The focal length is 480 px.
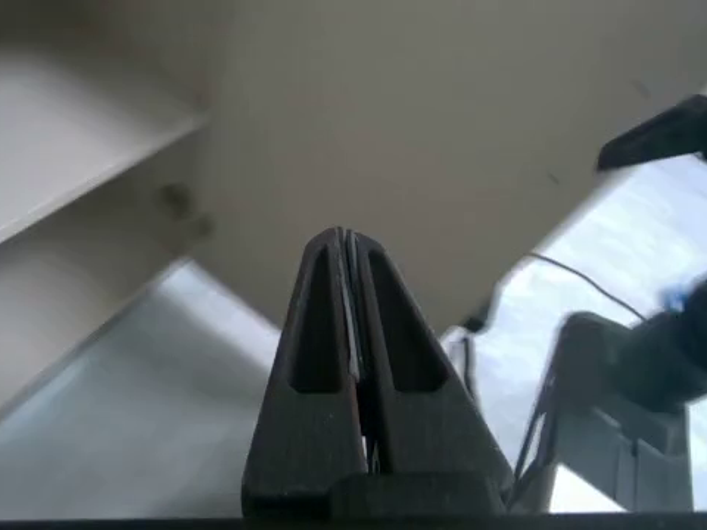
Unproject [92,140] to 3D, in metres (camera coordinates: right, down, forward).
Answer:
(-0.280, -0.134, 0.487)

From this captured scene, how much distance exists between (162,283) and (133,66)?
0.385 meters

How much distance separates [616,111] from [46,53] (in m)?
0.608

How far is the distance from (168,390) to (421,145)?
0.550 metres

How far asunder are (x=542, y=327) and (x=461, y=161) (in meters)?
0.805

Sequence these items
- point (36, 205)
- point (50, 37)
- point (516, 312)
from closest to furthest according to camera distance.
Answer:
point (36, 205) < point (50, 37) < point (516, 312)

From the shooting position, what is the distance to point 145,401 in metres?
0.715

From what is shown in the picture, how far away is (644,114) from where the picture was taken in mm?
380

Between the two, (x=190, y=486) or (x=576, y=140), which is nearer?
(x=576, y=140)

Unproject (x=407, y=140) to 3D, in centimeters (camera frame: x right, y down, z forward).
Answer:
(5.4, -12.7, 49.7)

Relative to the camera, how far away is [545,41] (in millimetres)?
392

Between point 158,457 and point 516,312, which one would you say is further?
point 516,312

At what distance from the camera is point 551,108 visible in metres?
0.418

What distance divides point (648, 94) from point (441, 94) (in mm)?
163

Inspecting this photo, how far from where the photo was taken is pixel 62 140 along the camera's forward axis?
471mm

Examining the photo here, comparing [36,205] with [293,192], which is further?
[293,192]

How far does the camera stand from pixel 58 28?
0.571 meters

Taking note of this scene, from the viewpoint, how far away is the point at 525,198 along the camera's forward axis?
18.71 inches

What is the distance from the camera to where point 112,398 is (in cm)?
69.3

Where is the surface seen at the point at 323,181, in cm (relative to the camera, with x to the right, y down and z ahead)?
(-3.7, -10.0, 57.3)

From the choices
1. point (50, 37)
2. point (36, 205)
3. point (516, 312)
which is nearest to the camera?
point (36, 205)

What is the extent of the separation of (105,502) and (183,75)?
0.579 meters

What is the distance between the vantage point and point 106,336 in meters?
0.737
